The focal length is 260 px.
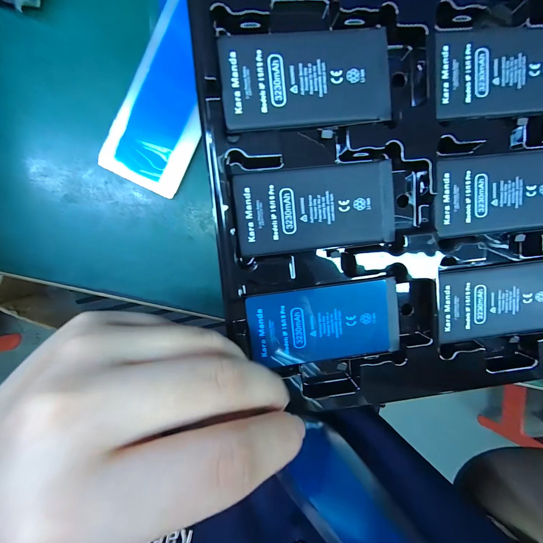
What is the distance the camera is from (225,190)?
13.5 cm

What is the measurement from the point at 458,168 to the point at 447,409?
1.413 meters

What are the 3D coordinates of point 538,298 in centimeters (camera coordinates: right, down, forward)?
(16.0, 1.6, 15.7)

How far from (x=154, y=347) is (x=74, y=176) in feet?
0.725

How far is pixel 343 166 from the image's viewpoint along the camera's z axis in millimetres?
139

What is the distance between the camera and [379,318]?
0.492 feet

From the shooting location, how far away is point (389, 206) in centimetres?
14.3

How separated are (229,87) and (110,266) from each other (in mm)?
195

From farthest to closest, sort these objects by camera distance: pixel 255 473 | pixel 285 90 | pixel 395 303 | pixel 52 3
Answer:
pixel 52 3, pixel 395 303, pixel 285 90, pixel 255 473

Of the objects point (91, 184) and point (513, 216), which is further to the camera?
point (91, 184)

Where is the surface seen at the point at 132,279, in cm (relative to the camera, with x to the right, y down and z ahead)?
(-13.0, 0.8, 24.6)

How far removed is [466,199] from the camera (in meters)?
0.146

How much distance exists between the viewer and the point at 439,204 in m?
0.146

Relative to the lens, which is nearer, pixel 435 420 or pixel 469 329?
pixel 469 329

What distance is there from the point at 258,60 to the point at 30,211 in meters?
0.243

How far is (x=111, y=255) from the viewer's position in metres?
0.244

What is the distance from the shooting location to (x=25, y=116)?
229 mm

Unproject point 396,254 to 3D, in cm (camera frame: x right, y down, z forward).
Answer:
(6.7, -0.9, 14.0)

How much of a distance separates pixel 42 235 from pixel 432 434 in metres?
1.582

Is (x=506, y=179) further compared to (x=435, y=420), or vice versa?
(x=435, y=420)

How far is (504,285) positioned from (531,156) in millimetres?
74

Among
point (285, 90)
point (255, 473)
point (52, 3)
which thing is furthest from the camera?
point (52, 3)

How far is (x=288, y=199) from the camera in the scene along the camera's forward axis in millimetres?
137
